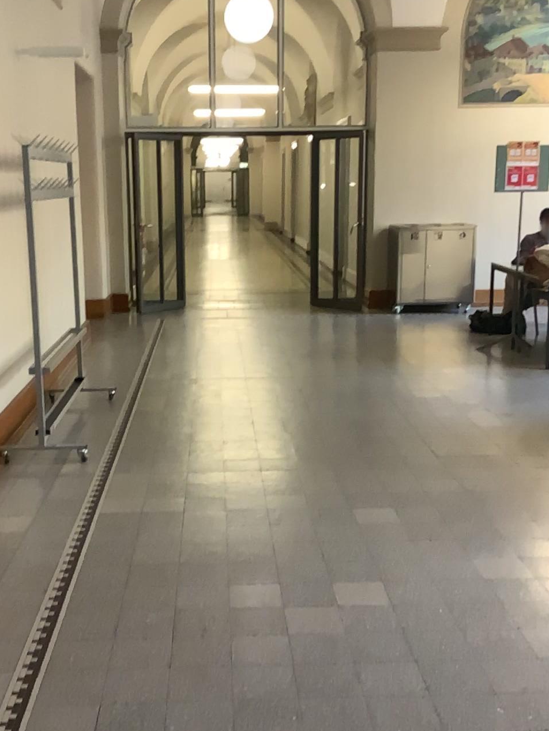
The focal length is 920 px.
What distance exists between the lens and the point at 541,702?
110 inches

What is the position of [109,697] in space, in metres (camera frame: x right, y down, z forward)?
(-0.50, 1.00, 2.78)

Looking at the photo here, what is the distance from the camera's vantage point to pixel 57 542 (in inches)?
155

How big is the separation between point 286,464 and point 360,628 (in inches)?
69.9

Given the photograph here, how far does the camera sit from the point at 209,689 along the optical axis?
284 centimetres

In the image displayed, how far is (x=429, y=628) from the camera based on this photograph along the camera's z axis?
3.22m

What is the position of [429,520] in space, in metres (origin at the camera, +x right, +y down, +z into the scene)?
(0.69, 0.70, 4.19)

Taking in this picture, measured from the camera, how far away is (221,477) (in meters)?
4.74

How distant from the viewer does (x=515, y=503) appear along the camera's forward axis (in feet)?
14.4

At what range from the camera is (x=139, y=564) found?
3724mm

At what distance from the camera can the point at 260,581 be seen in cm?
358

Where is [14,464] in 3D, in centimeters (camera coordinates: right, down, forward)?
(-140, 53, 492)

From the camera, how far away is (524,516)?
4246 mm
